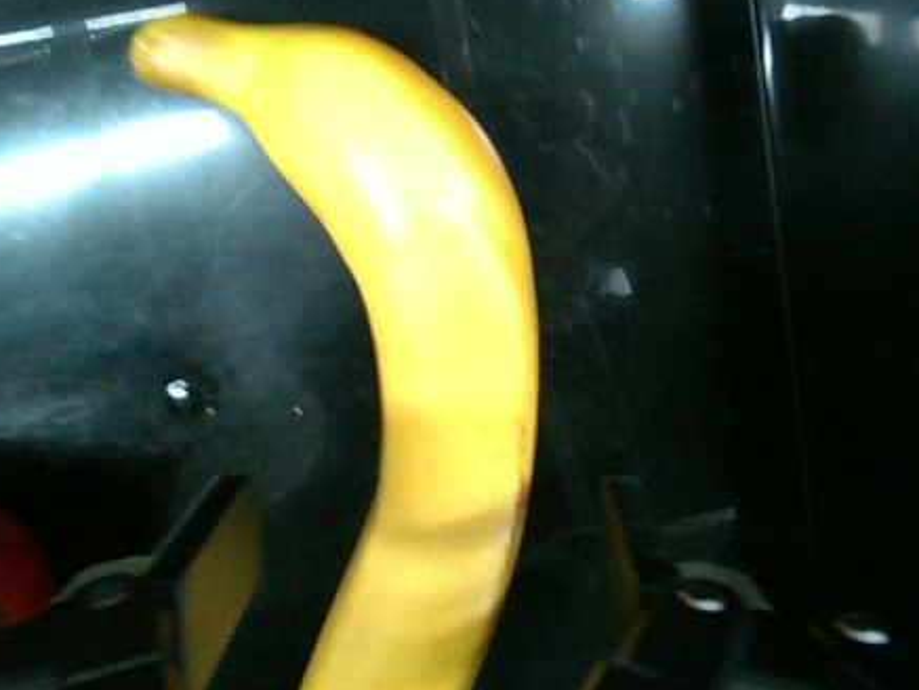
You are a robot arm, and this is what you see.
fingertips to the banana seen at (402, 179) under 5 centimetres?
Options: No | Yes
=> No
